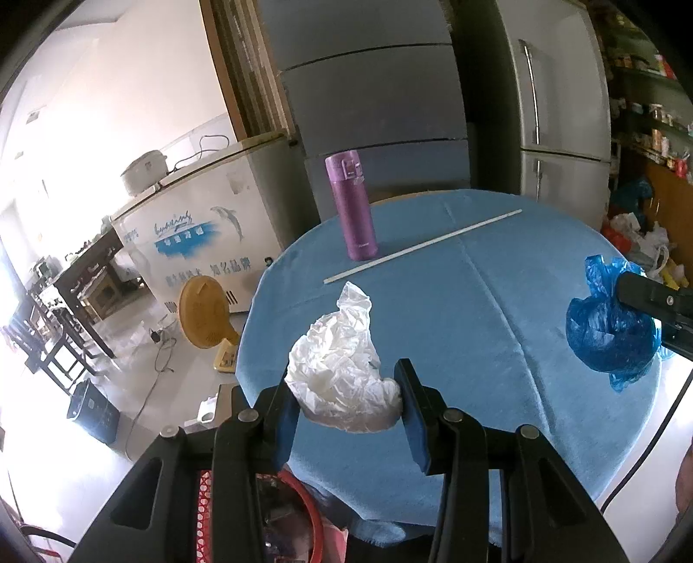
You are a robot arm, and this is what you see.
Question: The blue-clothed table near (498, 303) is how far from the camera in millimetres?
Answer: 378 millimetres

Question: Has the crumpled white plastic bag near (342, 368) got more than 200 millimetres of space between it and the camera? Answer yes or no.
Answer: no

Question: Compare the thin white stick near (424, 244) with the spot at (442, 172): which one is closer to the camera?
Answer: the thin white stick near (424, 244)

Question: Which sits in front relative to the camera, the purple bottle near (353, 208) or the spot at (539, 320)?
Answer: the spot at (539, 320)

